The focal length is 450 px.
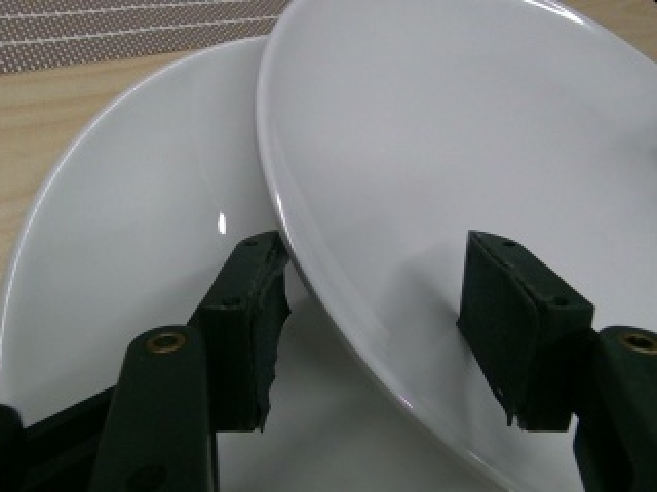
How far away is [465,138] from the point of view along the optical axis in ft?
0.481

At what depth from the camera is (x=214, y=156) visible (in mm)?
120

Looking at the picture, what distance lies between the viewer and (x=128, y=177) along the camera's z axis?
0.385ft

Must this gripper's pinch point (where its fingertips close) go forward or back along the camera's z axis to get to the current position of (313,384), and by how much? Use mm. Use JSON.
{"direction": "back", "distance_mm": 20}

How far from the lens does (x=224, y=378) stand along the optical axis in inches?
2.85

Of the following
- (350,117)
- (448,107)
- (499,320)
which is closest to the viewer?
(499,320)

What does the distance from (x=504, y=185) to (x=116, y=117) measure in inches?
4.58

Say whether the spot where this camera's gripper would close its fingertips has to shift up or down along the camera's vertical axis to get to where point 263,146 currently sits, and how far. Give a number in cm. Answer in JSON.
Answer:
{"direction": "up", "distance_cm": 2.9}

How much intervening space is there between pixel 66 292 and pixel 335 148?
2.88 inches

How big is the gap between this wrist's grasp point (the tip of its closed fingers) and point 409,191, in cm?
2.6

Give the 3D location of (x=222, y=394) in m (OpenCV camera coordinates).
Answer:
(-0.017, 0.024, 0.073)

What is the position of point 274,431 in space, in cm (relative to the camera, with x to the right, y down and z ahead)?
(-1.1, 3.7, 8.9)

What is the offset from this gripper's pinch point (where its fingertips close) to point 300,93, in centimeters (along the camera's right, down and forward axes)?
(-2.0, -4.9, 0.9)

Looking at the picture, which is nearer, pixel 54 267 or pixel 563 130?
pixel 54 267

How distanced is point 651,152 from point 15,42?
0.771 feet

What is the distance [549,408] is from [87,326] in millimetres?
96

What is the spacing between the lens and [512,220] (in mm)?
134

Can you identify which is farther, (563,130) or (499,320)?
(563,130)

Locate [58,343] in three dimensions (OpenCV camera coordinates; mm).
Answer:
(-58, 21, 97)

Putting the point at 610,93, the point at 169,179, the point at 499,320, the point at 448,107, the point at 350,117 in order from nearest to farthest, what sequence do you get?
the point at 499,320
the point at 169,179
the point at 350,117
the point at 448,107
the point at 610,93

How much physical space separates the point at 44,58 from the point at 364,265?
13.1 cm

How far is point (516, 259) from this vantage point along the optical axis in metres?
0.082

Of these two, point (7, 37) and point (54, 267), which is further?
point (7, 37)

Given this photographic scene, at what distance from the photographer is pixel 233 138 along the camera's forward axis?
4.92 inches

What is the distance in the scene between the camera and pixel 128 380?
61 mm

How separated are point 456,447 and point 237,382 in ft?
0.145

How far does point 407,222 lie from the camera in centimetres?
11.5
